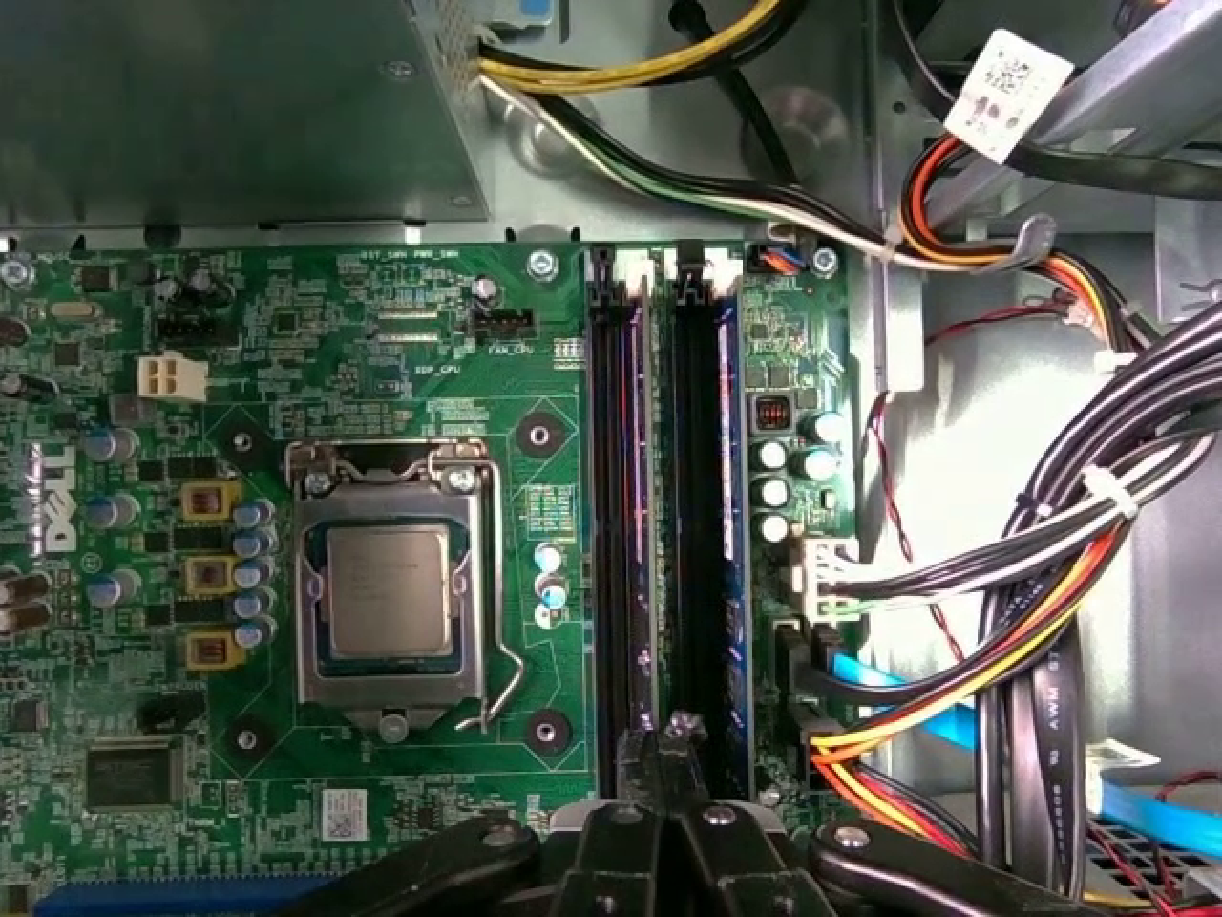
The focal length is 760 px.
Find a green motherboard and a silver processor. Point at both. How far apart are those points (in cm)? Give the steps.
Green motherboard: pixel (361, 308), depth ≈ 19.3 cm
Silver processor: pixel (388, 593), depth ≈ 18.6 cm
Offset in the image plane ≈ 7.2 cm
Depth offset = 19.3 - 18.6 = 0.7 cm
Straight-line distance = sqrt(offset in the image plane^2 + depth offset^2) = sqrt(7.2^2 + 0.7^2) = 7.2 cm
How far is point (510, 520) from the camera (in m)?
0.193
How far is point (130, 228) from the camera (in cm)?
20.0
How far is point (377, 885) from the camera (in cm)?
9.0
